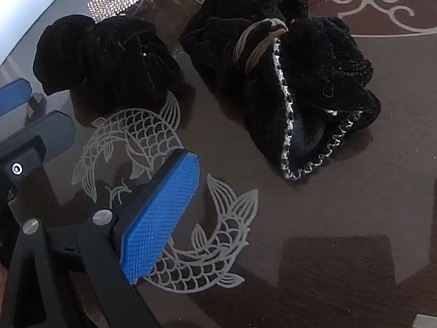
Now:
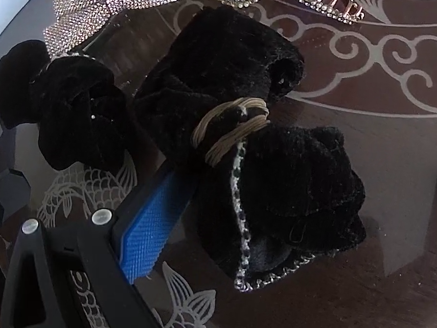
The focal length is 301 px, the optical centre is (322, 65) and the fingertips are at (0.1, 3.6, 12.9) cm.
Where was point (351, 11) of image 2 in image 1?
out of view
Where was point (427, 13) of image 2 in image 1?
out of view
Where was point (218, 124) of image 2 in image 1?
[255, 33]
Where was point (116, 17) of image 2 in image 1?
out of view
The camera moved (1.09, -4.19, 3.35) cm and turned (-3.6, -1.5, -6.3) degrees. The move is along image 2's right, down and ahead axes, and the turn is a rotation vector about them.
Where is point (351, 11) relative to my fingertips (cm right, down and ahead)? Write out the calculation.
Same point in image 1: out of view, so can't triangulate
Estimated depth: about 14.2 cm
Right of the camera = (x - centre x) * depth / focal length = (351 - 322) * 14.2 / 301 = 1.4 cm
Down from the camera = (y - centre y) * depth / focal length = (11 - 65) * 14.2 / 301 = -2.5 cm
Offset = (right, down, depth) - fingertips = (1.4, -2.5, 14.2) - (0.1, 3.6, 12.9) = (1.3, -6.1, 1.3) cm
Would closing now pinch that exact spot? no
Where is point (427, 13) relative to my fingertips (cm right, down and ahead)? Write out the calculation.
Same point in image 1: out of view, so can't triangulate
Estimated depth: about 15.3 cm
Right of the camera: about 5.7 cm
Down from the camera: about -2.8 cm
Offset = (right, down, depth) - fingertips = (5.7, -2.8, 15.3) - (0.1, 3.6, 12.9) = (5.6, -6.4, 2.4) cm
Would closing now pinch that exact spot? no
